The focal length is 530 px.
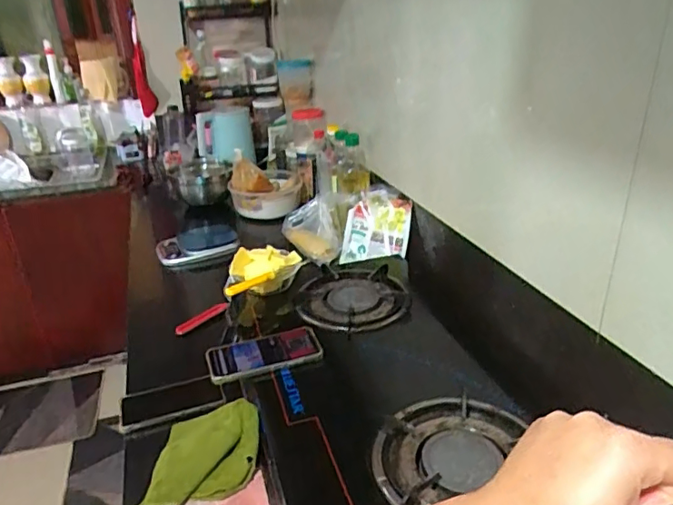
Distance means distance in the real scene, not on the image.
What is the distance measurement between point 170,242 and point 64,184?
0.914m

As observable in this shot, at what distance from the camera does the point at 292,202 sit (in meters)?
1.556

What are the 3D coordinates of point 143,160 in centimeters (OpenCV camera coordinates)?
(-83.5, -39.8, 229.0)

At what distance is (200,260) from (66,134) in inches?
56.61

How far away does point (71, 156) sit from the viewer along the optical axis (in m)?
2.381

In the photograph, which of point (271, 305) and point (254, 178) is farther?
point (254, 178)

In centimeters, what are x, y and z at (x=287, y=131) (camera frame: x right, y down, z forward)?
(-16.0, -39.6, 173.0)

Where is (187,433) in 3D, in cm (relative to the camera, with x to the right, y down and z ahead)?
(-21.7, 26.4, 77.3)

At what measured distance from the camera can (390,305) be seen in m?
0.924

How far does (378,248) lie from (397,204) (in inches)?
4.08

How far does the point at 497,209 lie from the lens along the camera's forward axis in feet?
4.213

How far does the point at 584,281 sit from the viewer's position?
131.4 cm

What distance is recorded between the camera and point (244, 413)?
2.522ft

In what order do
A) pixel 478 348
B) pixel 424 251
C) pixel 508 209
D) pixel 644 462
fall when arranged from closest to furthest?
1. pixel 644 462
2. pixel 478 348
3. pixel 424 251
4. pixel 508 209

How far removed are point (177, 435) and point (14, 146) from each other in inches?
90.27

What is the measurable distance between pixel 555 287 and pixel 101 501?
59.33 inches

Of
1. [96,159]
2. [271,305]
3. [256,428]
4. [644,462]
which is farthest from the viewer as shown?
[96,159]

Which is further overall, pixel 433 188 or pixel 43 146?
pixel 43 146

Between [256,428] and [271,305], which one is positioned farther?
[271,305]

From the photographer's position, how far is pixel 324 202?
1304 mm

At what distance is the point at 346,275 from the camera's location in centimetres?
102.1

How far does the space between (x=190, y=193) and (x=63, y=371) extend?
1.085m

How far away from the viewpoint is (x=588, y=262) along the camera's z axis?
129.0cm
